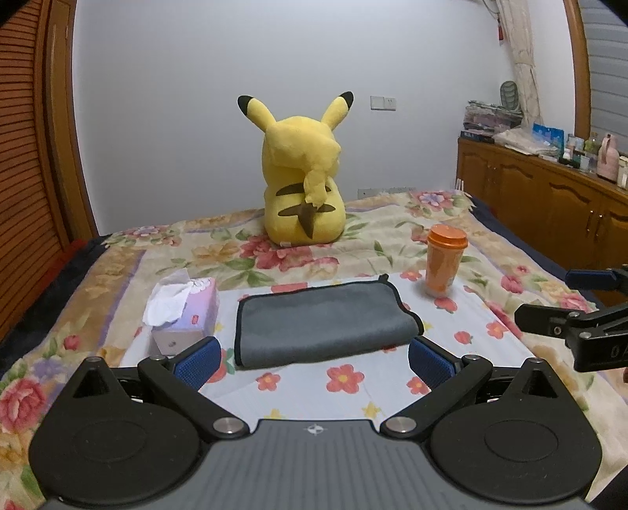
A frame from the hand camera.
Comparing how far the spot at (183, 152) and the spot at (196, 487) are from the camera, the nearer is the spot at (196, 487).
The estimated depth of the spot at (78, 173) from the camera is 1.28 m.
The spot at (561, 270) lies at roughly 0.64 m from the camera.
